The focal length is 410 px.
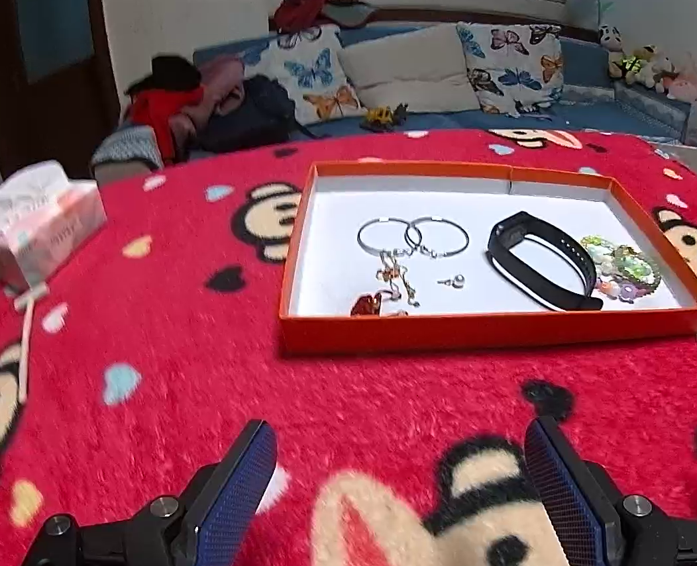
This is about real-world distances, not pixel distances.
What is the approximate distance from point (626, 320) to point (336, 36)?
5.882ft

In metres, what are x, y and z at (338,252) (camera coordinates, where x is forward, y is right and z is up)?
(0.303, -0.007, 0.023)

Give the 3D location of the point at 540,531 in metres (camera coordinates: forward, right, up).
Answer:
(0.142, 0.083, -0.111)

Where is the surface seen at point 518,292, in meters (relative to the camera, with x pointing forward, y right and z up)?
(0.263, 0.116, -0.006)

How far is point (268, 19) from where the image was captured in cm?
167.9

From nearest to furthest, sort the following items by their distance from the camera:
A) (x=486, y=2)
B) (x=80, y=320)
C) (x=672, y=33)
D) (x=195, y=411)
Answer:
(x=195, y=411), (x=80, y=320), (x=672, y=33), (x=486, y=2)

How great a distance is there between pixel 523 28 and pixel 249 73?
4.412 ft

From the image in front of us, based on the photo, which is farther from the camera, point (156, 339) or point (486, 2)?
point (486, 2)

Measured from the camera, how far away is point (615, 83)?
1.81 meters

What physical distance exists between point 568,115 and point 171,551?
2143 mm

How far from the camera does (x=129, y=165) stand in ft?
3.60

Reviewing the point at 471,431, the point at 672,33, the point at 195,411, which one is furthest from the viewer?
the point at 672,33

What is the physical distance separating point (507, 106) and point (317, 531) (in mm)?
1935

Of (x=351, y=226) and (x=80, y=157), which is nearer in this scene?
(x=351, y=226)

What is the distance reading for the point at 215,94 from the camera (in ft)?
4.48

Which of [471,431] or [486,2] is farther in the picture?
[486,2]

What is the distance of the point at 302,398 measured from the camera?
213 millimetres

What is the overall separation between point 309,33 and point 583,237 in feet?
5.51

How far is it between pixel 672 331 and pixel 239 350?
0.29 meters

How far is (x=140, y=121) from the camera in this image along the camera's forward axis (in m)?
1.21

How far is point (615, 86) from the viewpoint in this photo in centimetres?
182.4

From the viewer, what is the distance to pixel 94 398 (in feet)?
0.72

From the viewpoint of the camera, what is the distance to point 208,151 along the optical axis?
1.34m
